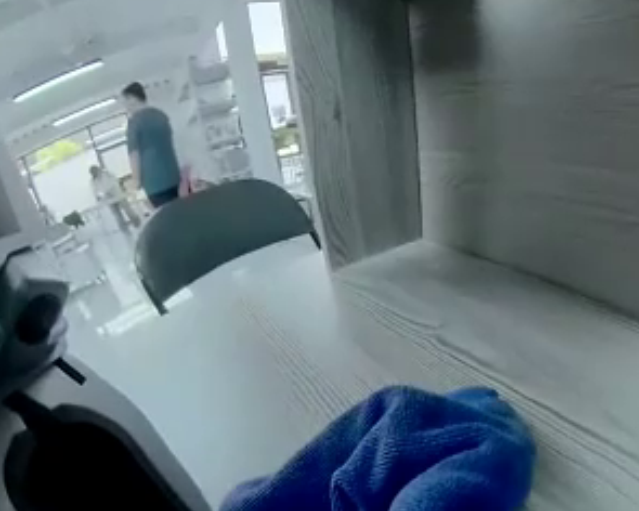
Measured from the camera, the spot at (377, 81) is 34.1 centimeters away.
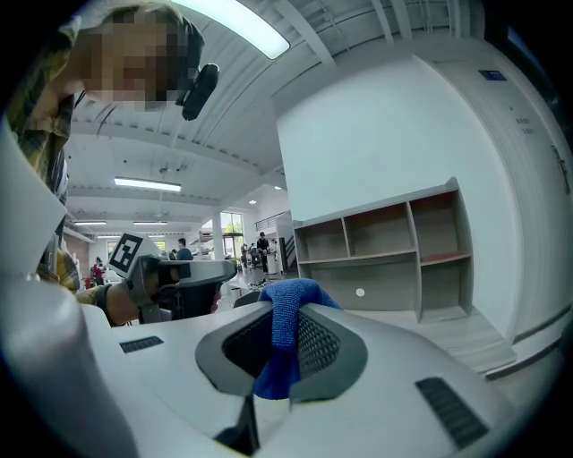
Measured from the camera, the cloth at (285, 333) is 8.3 centimeters away.
